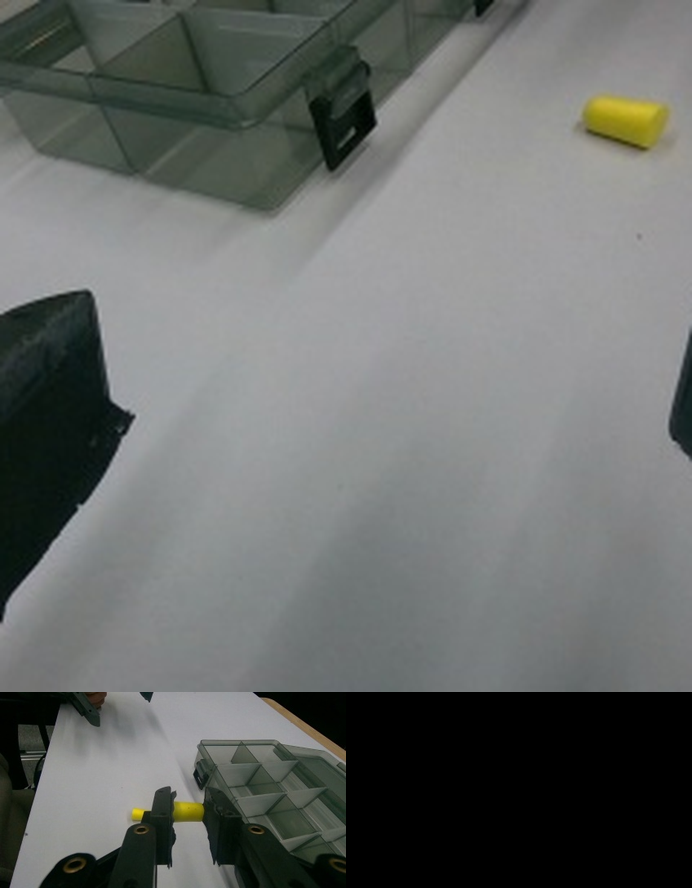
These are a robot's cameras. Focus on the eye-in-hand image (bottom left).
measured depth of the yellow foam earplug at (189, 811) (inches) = 4.0
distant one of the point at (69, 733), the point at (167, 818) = point at (69, 733)
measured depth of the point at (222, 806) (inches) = 3.3
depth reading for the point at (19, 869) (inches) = 5.6
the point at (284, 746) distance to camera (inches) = 11.0
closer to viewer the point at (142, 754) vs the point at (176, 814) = point at (176, 814)
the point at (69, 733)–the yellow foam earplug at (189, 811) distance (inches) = 10.2
